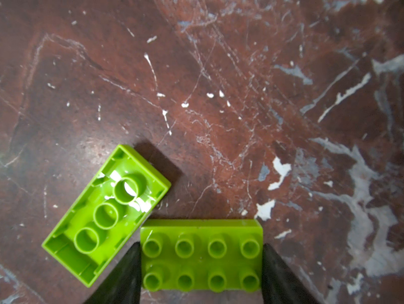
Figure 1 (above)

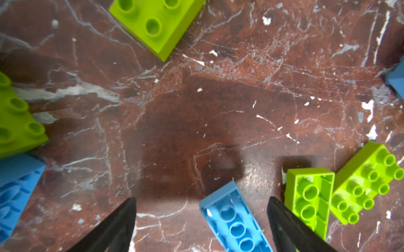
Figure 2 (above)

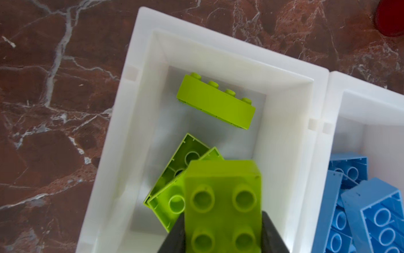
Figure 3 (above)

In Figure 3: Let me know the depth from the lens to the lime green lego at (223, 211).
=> It's roughly 0.079 meters from the lens.
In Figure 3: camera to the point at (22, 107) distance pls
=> That's 0.181 meters.
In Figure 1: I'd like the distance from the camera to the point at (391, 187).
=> Its depth is about 0.096 meters.
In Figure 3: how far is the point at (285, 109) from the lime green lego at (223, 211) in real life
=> It's about 0.095 meters.
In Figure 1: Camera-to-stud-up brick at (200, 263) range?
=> About 0.087 meters.
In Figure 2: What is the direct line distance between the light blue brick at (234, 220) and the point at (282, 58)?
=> Just about 0.120 meters.
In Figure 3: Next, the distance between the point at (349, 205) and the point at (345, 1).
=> Close to 0.200 meters.
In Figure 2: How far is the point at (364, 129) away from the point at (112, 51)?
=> Looks like 0.204 meters.
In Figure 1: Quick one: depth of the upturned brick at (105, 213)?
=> Estimated at 0.089 meters.
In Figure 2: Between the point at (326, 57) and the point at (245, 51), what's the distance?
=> Close to 0.064 meters.
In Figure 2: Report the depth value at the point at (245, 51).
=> Estimated at 0.101 meters.
